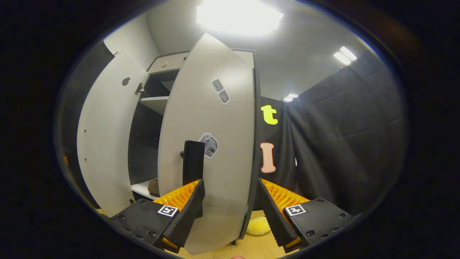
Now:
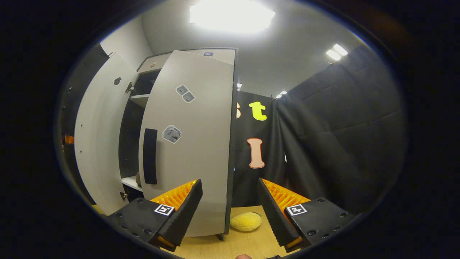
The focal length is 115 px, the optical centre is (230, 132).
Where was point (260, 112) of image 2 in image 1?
[271, 116]
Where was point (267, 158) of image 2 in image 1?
[279, 163]
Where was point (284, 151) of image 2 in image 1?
[295, 155]
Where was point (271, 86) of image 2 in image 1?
[281, 89]
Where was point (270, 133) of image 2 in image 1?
[281, 137]
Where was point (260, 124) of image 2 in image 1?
[271, 128]
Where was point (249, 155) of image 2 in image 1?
[261, 160]
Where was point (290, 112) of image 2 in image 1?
[301, 116]
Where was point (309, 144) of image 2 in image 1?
[321, 148]
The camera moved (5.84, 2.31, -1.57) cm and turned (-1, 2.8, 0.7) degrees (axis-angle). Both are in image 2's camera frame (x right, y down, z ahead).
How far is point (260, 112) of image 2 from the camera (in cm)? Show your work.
In image 1: (271, 116)
Lens distortion: small
Without the rotation = (271, 116) rotated by (1, -2.8, -0.7) degrees = (265, 114)
Shift in x = 265 − 260 = 5 px, too small to triangulate
Depth by eye ≈ 122.9 cm
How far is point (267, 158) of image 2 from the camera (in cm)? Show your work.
In image 1: (279, 163)
Lens distortion: too large to triangulate
Depth by eye ≈ 106.1 cm
